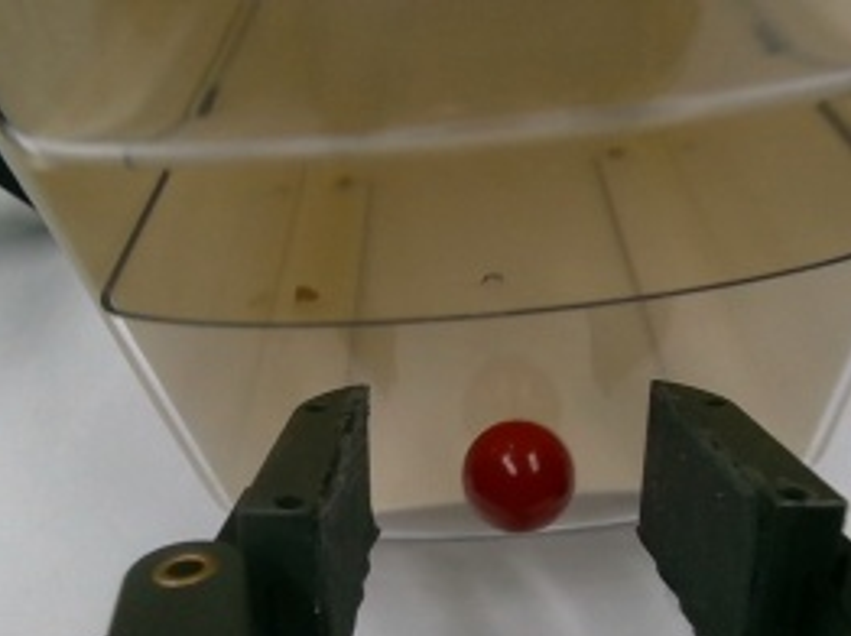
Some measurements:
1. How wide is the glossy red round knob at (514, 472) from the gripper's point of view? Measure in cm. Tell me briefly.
The real width of the glossy red round knob at (514, 472) is roughly 1.6 cm.
